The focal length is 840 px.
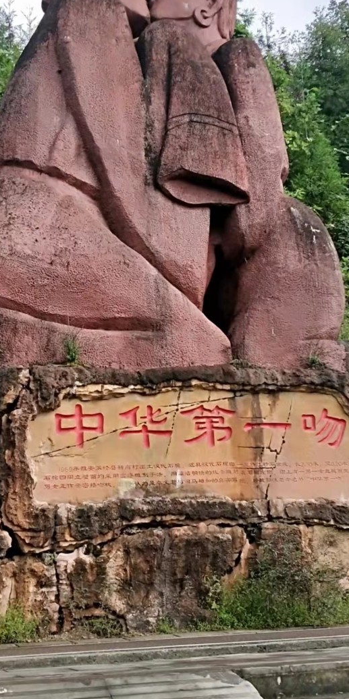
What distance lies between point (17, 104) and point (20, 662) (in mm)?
3657

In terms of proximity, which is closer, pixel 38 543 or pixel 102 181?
pixel 38 543

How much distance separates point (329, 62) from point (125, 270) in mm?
15302

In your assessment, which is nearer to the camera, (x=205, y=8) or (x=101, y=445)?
(x=101, y=445)

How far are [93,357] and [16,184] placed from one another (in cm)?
125

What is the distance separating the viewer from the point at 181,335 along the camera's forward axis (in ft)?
17.2

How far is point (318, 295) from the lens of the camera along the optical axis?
5.69 m

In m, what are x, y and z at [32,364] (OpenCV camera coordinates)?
(-0.81, 0.08, 4.80)

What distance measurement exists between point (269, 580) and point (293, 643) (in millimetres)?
1094

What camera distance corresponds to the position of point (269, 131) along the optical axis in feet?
20.0

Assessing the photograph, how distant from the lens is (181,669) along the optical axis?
10.3 feet

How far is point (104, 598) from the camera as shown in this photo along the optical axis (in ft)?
14.6

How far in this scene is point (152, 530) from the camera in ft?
15.2

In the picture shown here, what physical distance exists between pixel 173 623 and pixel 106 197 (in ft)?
8.86

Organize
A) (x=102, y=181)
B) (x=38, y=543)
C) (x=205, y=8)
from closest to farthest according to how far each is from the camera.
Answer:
(x=38, y=543), (x=102, y=181), (x=205, y=8)

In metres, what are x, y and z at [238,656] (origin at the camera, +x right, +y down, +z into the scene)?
(0.26, 1.25, 3.41)

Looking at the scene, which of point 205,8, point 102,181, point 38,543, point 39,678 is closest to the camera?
point 39,678

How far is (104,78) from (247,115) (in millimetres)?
1072

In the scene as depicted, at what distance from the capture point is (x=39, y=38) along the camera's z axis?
19.3 feet

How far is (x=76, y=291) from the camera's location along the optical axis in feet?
16.6

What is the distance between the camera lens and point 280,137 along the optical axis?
6169 mm

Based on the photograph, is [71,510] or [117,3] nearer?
[71,510]

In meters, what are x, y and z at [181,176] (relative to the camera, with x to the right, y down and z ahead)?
(0.05, -1.16, 5.66)
